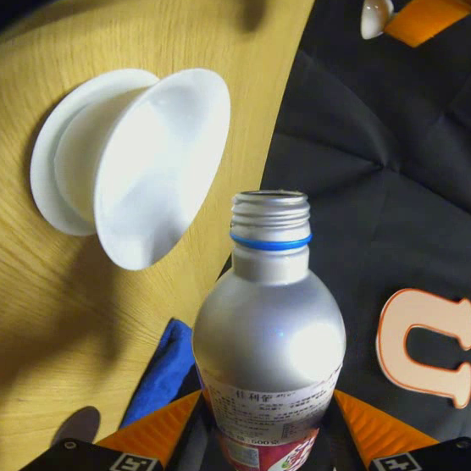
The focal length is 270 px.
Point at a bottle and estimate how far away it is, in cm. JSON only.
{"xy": [268, 341], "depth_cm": 8.1}
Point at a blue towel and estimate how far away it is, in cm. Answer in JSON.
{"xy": [174, 360], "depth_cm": 38.4}
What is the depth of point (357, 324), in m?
0.581
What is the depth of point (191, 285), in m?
0.446
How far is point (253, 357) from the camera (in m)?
0.081
